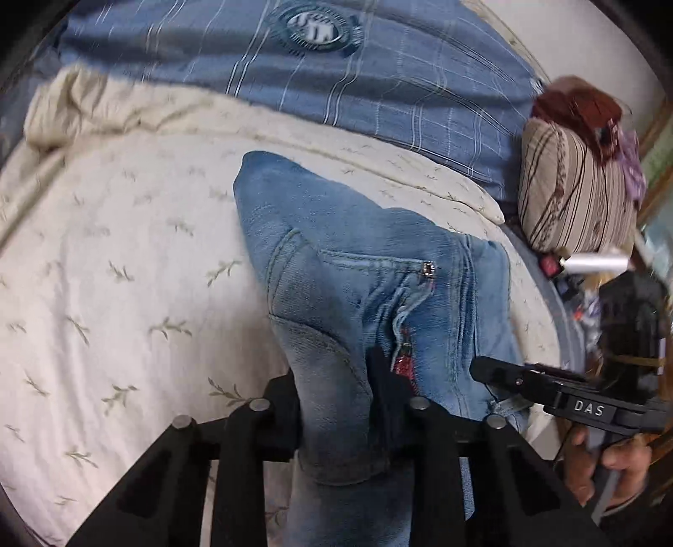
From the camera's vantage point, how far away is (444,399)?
0.132 metres

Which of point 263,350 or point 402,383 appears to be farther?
point 263,350

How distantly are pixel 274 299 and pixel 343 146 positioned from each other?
299 millimetres

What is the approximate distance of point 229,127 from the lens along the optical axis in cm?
25.7

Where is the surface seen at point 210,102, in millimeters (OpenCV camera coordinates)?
(-177, -264, 265)

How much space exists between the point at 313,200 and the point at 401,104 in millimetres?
372

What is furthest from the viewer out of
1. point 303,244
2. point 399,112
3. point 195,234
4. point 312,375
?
point 399,112

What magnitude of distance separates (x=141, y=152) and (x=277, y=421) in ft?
0.957

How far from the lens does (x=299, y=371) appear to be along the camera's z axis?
90 mm

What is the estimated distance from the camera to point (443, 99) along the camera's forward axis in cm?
35.6

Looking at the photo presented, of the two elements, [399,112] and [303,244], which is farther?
[399,112]

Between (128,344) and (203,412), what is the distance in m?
0.059

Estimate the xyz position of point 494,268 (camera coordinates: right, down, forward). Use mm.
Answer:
(128, -16, 178)

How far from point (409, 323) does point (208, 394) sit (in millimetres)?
117

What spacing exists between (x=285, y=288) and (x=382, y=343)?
0.057 m

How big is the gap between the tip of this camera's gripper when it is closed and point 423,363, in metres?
0.051

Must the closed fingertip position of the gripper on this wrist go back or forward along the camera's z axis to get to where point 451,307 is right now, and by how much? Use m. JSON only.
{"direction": "forward", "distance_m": 0.024}

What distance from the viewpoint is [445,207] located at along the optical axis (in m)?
0.339

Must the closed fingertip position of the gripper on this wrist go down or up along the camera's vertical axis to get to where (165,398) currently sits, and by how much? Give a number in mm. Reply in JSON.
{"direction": "down", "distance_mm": 24}

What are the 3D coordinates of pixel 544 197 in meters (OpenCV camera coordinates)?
(0.456, -0.198, 0.399)

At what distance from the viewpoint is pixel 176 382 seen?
114 mm

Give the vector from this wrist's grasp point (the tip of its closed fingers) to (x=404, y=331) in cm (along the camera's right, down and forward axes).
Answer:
(3.7, -1.2, 0.3)

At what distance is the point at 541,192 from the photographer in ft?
1.314

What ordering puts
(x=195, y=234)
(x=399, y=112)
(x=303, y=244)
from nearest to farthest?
(x=303, y=244)
(x=195, y=234)
(x=399, y=112)

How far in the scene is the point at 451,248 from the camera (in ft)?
0.552

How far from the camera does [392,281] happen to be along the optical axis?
142 mm
